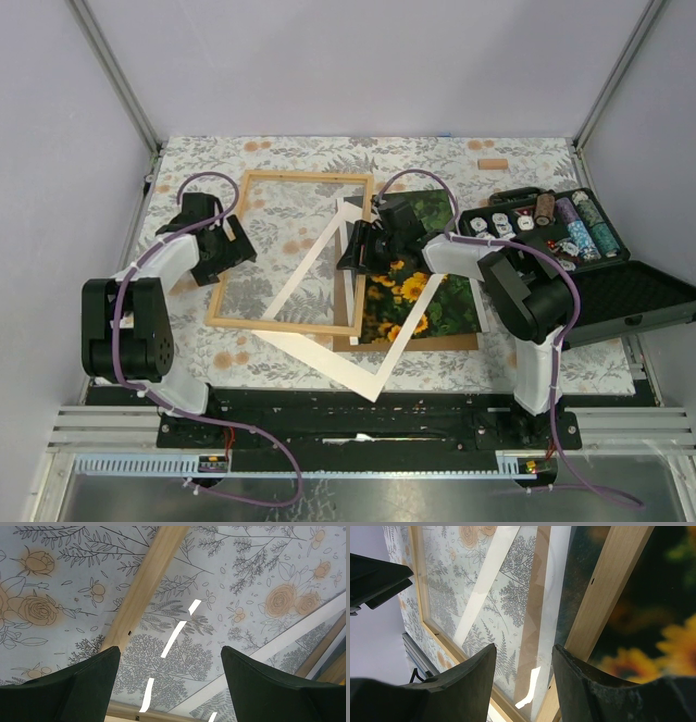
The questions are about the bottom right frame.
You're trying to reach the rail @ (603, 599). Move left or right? right
